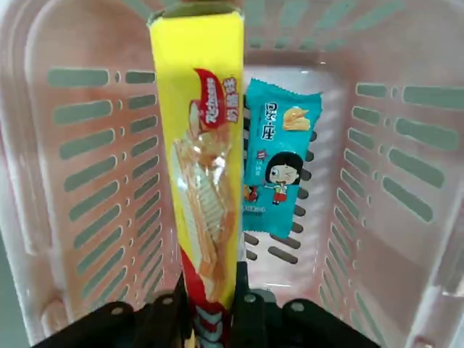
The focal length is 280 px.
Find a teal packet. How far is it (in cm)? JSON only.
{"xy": [284, 115], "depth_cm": 20.6}
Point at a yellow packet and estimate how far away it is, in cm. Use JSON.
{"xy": [197, 43], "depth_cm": 9.8}
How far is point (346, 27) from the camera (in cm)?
13.4
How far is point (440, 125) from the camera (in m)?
0.120
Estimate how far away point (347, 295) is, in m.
0.208
